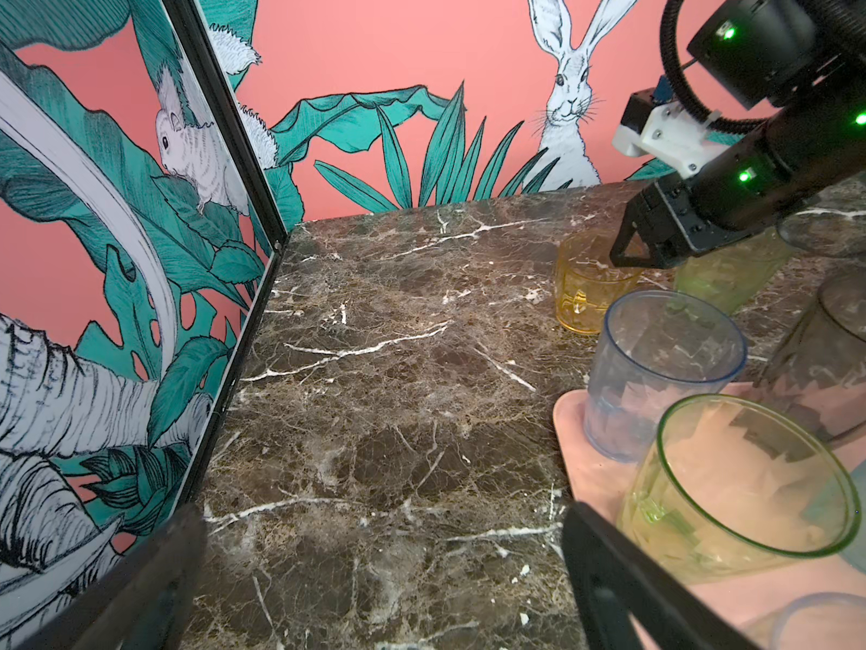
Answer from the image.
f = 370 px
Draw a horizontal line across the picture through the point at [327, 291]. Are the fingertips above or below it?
Below
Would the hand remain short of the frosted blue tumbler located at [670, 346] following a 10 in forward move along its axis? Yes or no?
No
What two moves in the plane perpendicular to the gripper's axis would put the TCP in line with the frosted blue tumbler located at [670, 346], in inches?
Right: 9.3 in, down: 2.6 in
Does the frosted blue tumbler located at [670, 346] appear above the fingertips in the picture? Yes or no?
Yes
